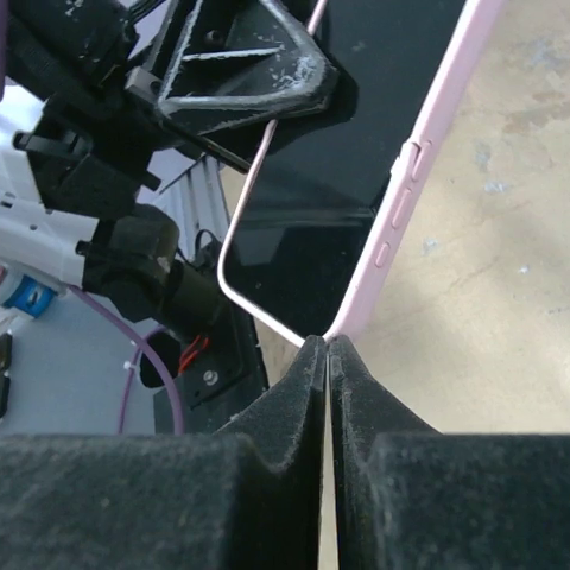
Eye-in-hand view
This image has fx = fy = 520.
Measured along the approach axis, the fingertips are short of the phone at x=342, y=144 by 55mm.
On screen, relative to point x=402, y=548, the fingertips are higher.
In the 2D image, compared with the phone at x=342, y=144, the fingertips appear lower.
